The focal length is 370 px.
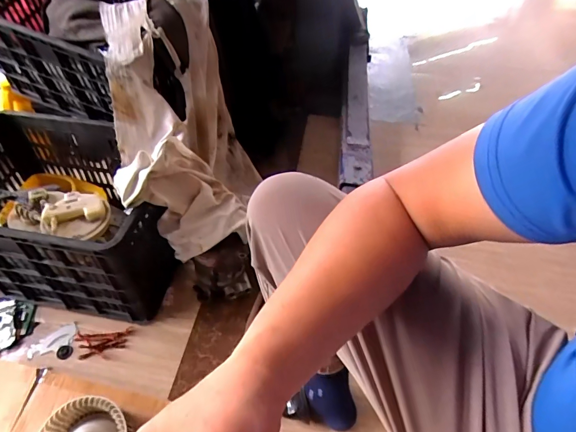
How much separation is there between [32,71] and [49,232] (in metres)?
0.512

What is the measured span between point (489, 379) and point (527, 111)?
26.1cm

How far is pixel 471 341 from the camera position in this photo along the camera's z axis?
1.297 ft

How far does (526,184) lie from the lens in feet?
0.808

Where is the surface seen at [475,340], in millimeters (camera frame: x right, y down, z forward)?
(189, 127, 396)

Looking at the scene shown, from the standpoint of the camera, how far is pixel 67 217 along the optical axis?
0.655 meters

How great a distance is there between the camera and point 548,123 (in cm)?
23.8

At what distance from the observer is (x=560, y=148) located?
0.754ft

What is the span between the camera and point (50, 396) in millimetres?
669

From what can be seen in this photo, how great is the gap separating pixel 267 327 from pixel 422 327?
20.1cm

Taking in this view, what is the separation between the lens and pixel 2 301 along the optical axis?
80.3 centimetres

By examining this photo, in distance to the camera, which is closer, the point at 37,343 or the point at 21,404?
the point at 21,404

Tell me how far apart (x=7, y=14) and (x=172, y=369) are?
1003mm

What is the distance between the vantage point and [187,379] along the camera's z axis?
733 mm

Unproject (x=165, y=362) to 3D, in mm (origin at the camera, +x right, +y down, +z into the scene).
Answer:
(-254, 300, 756)

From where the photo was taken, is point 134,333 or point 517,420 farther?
point 134,333

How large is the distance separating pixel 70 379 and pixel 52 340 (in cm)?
12.9

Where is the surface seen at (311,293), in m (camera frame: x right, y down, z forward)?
(0.017, 0.060, 0.290)

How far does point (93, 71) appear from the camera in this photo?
2.565 ft

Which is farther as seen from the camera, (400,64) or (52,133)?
(400,64)

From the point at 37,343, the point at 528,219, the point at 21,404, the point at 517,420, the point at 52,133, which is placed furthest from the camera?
the point at 52,133

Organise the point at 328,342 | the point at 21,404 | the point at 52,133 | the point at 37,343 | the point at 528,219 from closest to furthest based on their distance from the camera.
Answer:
1. the point at 528,219
2. the point at 328,342
3. the point at 21,404
4. the point at 37,343
5. the point at 52,133

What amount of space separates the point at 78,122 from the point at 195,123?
10.34 inches
